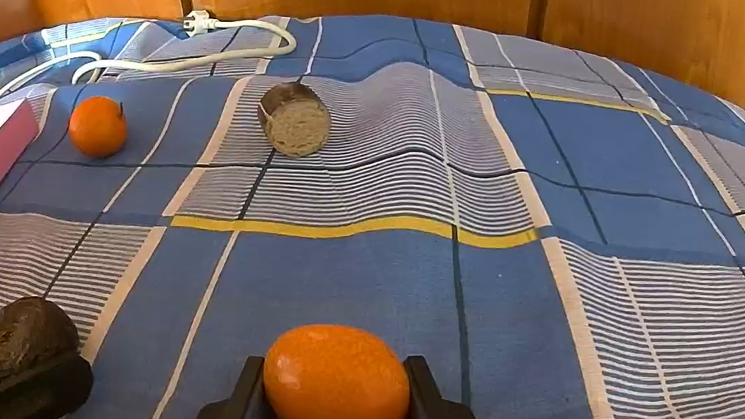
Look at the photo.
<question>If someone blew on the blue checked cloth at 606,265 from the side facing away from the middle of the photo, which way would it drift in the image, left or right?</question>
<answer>left</answer>
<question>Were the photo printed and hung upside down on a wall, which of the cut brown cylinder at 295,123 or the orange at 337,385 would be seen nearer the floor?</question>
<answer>the cut brown cylinder</answer>
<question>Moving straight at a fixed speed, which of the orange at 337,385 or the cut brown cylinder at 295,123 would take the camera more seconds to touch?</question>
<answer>the cut brown cylinder</answer>
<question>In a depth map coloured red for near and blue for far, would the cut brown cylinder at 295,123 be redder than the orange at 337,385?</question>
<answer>no</answer>
